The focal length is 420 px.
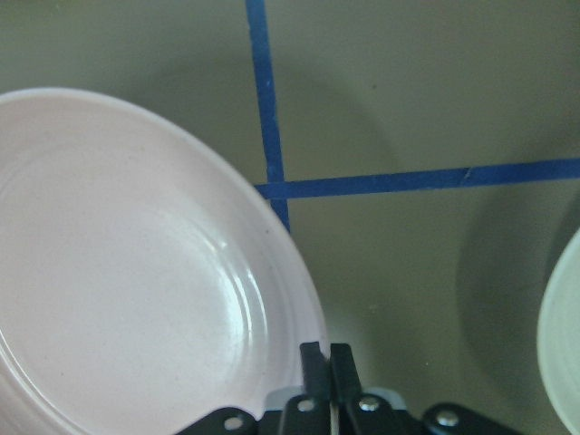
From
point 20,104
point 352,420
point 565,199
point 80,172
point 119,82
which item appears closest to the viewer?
point 352,420

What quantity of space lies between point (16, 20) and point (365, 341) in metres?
0.282

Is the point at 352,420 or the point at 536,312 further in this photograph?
the point at 536,312

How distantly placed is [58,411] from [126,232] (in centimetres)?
11.4

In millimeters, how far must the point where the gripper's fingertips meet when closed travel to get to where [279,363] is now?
36

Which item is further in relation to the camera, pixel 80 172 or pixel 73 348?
pixel 73 348

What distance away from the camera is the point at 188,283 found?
19.3 centimetres

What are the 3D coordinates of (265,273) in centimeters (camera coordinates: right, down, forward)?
(-1.1, 2.3, 18.2)

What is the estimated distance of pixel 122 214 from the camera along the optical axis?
189 mm

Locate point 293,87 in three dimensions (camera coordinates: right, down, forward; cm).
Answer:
(0.0, -6.9, 22.0)

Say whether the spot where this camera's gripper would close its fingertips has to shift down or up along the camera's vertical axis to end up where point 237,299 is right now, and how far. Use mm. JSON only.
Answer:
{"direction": "up", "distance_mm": 21}

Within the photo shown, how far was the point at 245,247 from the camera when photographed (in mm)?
182

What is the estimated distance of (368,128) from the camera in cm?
21.8

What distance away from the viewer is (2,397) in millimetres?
214

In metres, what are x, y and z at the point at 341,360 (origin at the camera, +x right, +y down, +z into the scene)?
(0.017, 0.048, 0.143)

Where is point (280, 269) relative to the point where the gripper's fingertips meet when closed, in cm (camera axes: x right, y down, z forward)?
(-1.8, -3.6, 1.8)

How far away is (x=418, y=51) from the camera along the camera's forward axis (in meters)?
0.202

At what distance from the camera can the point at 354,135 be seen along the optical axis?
220mm

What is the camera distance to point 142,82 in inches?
9.42

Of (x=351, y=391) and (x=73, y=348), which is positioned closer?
(x=351, y=391)

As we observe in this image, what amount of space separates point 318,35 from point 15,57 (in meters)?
0.186

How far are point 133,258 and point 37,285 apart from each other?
62 millimetres

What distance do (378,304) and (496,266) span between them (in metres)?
0.067

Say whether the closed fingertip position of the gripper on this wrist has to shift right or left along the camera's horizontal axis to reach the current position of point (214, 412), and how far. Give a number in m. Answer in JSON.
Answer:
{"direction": "left", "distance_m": 0.033}

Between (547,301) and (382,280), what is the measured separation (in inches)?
3.19

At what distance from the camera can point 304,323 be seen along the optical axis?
0.583 ft

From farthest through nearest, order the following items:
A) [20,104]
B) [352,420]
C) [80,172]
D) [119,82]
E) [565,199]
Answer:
1. [119,82]
2. [565,199]
3. [80,172]
4. [20,104]
5. [352,420]
